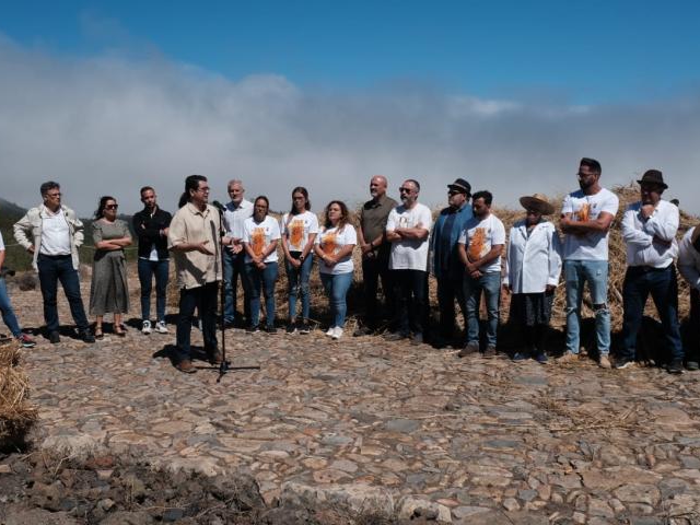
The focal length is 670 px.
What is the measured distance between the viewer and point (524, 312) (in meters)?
8.18

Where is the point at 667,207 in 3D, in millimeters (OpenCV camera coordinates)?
(3383, -589, 7324)

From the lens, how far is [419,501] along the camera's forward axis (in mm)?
4320

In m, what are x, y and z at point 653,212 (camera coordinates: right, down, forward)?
(3.22, -0.53, 7.30)

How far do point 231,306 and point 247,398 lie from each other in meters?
3.71

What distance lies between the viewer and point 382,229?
9.30 meters

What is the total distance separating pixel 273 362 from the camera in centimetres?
799

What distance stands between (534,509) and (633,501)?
65cm

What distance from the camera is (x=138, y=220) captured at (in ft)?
30.1

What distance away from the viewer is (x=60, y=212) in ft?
28.2

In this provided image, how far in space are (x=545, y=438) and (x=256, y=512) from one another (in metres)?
2.49

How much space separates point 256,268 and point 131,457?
15.8 feet

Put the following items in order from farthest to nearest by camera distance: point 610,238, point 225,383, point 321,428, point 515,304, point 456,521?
1. point 610,238
2. point 515,304
3. point 225,383
4. point 321,428
5. point 456,521

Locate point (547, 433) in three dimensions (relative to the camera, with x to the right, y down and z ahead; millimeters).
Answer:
(1610, 1399, 5563)

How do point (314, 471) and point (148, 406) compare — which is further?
point (148, 406)

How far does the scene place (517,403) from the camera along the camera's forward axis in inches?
253

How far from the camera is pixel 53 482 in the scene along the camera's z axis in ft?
15.3

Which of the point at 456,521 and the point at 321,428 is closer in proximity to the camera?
the point at 456,521

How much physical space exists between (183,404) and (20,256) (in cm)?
1721

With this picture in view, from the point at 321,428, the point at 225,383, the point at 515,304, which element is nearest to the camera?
the point at 321,428

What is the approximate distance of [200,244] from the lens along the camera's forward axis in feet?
24.1

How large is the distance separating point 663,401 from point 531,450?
192 cm

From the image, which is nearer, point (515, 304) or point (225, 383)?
point (225, 383)
